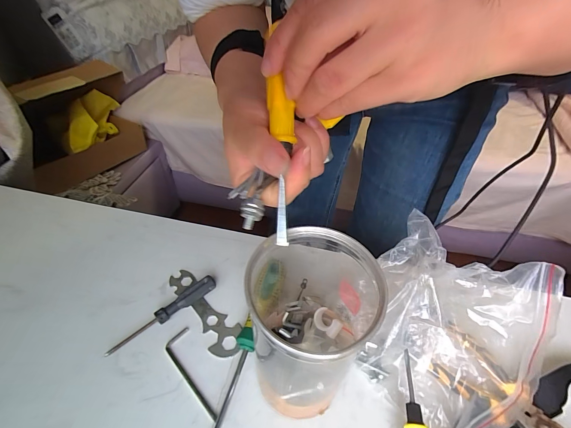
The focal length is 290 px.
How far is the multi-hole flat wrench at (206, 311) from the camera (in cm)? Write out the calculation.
Edge pixels: (183, 269), (235, 354)
Actual size parallel to the image plane ≈ 11.6 cm
Size in pixels = √((235 - 183)² + (354 - 269)²) = 100 px
Depth = focal length × actual size / size in pixels = 290 × 11.6 / 100 = 33.6 cm
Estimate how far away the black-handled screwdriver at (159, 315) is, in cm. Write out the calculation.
Edge pixels: (104, 356), (214, 278)
Actual size parallel to the image plane ≈ 15.1 cm
Size in pixels = √((214 - 104)² + (356 - 278)²) = 135 px
Depth = focal length × actual size / size in pixels = 290 × 15.1 / 135 = 32.4 cm
